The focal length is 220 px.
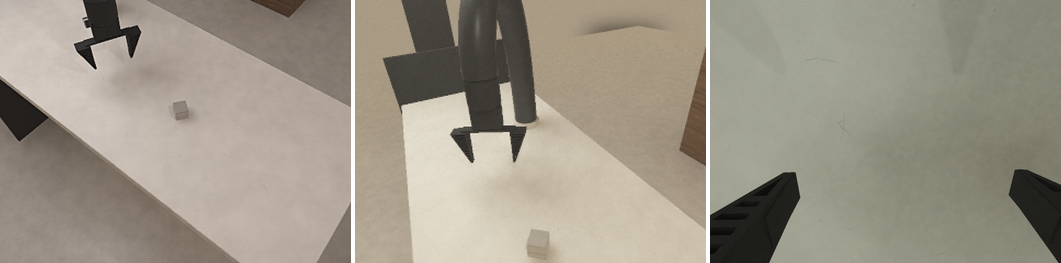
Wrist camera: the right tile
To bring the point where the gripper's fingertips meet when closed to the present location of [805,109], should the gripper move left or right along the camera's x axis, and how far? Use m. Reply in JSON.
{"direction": "left", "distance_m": 0.063}

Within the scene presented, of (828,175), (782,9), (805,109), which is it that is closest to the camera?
(782,9)

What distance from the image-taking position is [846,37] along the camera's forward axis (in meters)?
0.131

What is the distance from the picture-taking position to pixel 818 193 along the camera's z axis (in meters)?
0.175

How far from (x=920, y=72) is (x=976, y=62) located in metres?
0.035

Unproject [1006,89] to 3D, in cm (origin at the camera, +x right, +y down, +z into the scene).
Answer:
(7.9, -2.7, 14.4)

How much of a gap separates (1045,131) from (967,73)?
73mm

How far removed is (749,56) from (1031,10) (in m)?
0.169

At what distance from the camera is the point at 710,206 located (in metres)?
0.180

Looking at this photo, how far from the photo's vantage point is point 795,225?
0.188 metres

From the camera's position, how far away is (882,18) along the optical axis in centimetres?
12.7

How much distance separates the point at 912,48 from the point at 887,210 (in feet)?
0.414

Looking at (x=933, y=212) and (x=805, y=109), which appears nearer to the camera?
(x=805, y=109)

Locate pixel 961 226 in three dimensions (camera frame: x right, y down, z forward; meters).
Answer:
(0.065, 0.082, 0.190)

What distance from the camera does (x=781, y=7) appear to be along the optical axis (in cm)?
12.5

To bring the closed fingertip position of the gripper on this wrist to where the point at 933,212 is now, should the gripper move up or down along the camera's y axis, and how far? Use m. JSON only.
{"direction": "down", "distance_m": 0.044}

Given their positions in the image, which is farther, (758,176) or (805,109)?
(758,176)

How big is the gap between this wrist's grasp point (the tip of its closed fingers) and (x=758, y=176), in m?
0.126

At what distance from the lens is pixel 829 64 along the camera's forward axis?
0.137 meters

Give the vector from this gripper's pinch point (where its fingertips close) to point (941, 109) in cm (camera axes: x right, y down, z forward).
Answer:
(2.9, -3.9, 4.8)

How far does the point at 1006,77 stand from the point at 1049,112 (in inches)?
1.67

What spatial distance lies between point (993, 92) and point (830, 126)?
0.112m

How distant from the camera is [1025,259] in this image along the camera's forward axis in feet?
0.675

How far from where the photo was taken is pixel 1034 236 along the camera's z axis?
0.195 m

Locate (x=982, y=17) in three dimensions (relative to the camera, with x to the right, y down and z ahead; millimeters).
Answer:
(56, -66, 128)

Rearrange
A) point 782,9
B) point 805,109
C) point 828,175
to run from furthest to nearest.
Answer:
point 828,175 → point 805,109 → point 782,9

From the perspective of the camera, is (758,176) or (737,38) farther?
(758,176)
